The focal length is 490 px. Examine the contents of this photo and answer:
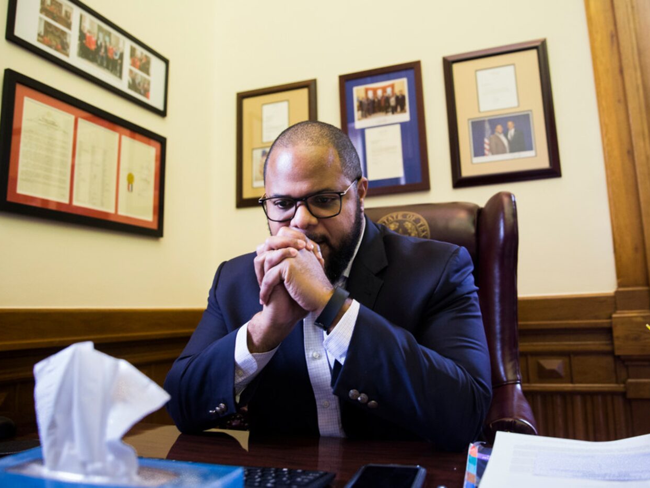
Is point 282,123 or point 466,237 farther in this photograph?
point 282,123

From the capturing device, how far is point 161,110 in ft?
7.68

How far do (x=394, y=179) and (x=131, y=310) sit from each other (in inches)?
52.4

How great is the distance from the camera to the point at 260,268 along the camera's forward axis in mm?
1112

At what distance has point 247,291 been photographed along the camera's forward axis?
4.65 feet

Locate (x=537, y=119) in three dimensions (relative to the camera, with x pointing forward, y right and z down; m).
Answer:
(2.19, 0.97, -0.57)

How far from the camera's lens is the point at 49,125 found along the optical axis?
1.73 meters

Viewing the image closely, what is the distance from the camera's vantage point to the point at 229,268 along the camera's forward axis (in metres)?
1.53

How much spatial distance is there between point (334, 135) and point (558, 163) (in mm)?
1217

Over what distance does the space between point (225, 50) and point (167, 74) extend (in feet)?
1.92

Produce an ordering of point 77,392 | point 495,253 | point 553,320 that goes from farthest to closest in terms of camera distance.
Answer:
point 553,320, point 495,253, point 77,392

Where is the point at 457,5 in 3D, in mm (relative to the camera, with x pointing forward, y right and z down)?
(2390, 652, -1176)

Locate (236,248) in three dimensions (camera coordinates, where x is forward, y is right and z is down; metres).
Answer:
(2.65, -0.48, 0.03)

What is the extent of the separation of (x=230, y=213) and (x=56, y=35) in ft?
3.87

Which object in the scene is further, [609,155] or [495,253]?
[609,155]

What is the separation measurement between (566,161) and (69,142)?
204 centimetres

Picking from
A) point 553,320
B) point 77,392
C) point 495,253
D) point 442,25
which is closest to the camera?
point 77,392

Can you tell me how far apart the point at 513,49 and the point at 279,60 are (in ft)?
4.03

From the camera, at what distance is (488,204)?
5.40 feet

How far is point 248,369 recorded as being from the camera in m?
1.10

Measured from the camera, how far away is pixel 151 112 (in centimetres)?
229

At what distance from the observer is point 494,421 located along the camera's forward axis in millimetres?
1226
